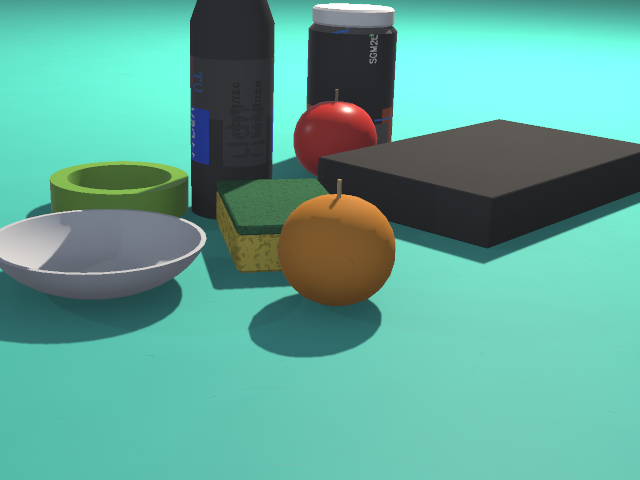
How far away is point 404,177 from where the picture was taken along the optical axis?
70.7 centimetres

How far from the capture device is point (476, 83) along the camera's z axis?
1392mm

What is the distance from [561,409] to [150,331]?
21.2 cm

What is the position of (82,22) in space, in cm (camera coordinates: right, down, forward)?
(-48.7, -44.6, 202.9)

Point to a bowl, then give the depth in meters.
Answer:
(98, 251), 0.620 meters

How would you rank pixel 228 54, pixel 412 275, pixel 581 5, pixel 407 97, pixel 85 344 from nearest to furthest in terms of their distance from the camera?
pixel 85 344
pixel 412 275
pixel 228 54
pixel 407 97
pixel 581 5

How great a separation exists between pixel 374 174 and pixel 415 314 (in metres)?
0.195

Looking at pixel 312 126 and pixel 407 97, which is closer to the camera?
pixel 312 126

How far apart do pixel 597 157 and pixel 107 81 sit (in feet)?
2.411

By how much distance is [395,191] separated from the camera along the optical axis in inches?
28.14

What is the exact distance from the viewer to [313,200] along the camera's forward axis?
1.807ft

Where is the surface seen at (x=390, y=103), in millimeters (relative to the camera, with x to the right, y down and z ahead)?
(64, -123, 892)

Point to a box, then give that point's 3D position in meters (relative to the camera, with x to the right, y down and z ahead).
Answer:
(486, 178), at (0.120, -0.044, 0.711)

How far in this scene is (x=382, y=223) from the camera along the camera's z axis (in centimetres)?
54.4

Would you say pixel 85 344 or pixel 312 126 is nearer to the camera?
pixel 85 344

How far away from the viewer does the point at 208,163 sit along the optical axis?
70.6 centimetres

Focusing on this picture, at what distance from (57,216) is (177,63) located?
906 millimetres

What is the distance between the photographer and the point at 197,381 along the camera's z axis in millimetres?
464

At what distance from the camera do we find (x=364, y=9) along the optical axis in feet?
2.815
